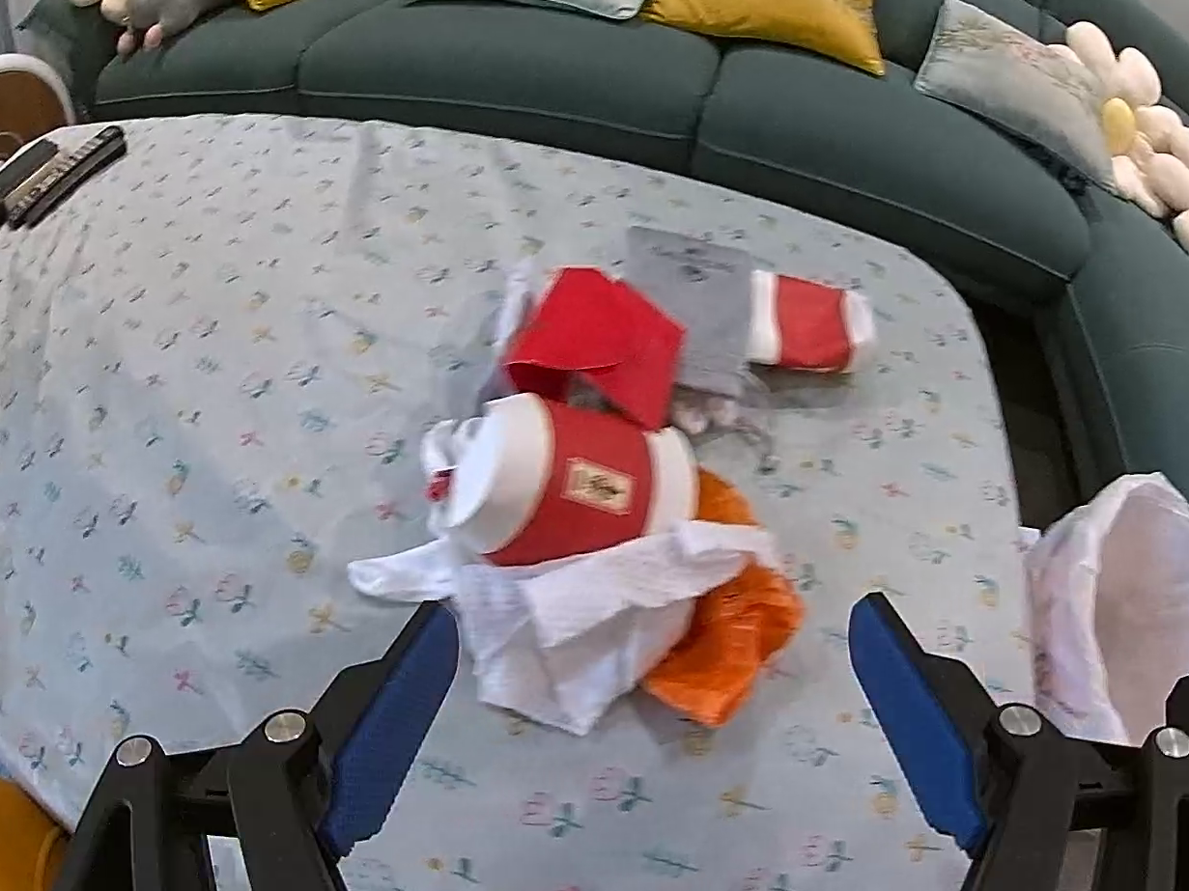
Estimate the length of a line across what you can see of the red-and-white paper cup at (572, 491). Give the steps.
True size ≈ 9.4 cm
Edges: (451, 465), (689, 518)
Size in pixels = √((689 - 451)² + (518 - 465)²) = 244 px
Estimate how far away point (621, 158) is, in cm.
84.3
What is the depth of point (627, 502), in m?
0.220
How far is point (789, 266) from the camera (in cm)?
42.7
